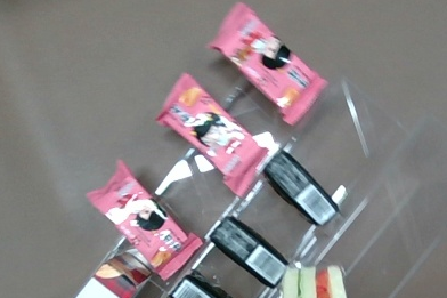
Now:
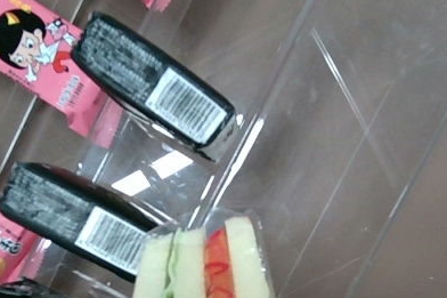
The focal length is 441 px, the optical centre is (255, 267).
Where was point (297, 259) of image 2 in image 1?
hidden
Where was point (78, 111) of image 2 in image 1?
[233, 176]
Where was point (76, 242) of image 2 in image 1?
[246, 262]
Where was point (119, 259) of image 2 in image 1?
[265, 274]
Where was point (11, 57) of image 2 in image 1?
[202, 139]
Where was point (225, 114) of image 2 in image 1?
[334, 211]
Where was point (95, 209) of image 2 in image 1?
[258, 246]
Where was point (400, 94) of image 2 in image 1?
[422, 191]
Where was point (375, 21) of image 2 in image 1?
[415, 143]
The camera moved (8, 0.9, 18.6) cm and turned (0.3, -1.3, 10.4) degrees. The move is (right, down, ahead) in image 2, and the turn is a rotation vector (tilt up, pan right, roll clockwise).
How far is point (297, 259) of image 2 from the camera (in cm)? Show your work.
In image 1: hidden, so can't triangulate
Depth by eye ≈ 34.3 cm
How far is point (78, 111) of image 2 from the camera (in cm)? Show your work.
In image 1: (233, 176)
Lens distortion: small
With the camera's turn undone = (233, 176) rotated by (-0.3, 1.3, -10.4) degrees = (227, 183)
Disparity in x = 227 − 78 = 149 px
Pixels from centre = 227 − 255 = -28 px
Depth = (focal length × move right − pixels from centre × move ahead) / disparity = (441 × 8 − (-28) × 18.6) / 149 = (3528 − (-520.8)) / 149 = 4048.8 / 149 = 27.2 cm
